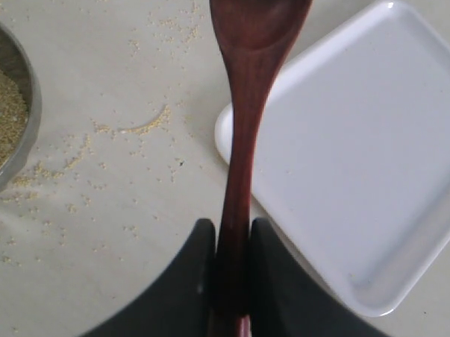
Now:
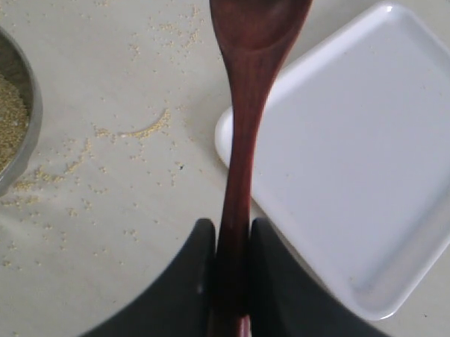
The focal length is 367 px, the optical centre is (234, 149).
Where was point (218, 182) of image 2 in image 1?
[218, 178]
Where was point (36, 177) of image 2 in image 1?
[35, 172]
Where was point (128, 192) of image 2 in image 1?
[128, 188]
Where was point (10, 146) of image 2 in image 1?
[9, 142]
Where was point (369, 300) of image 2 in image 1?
[368, 297]
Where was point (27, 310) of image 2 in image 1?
[27, 306]
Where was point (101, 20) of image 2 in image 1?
[101, 15]
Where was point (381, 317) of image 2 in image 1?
[381, 314]
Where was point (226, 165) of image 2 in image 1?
[226, 162]
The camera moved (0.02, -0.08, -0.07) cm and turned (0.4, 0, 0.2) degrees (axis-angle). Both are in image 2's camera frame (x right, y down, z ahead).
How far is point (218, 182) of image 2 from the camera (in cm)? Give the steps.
Match in image 1: (218, 178)
Lens distortion: small
Corrected for the turn = (218, 178) rotated by (-0.4, 0, -0.2) degrees = (218, 181)
Shift in y = 181 - 182 = -1 px, too small to triangulate
Depth ≈ 28.8 cm
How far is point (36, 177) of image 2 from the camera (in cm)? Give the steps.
Match in image 1: (35, 172)
Lens distortion: small
Corrected for the turn = (35, 172) rotated by (-0.4, 0, -0.2) degrees = (35, 175)
Shift in y = 175 - 177 = -2 px, too small to triangulate
Depth ≈ 25.9 cm
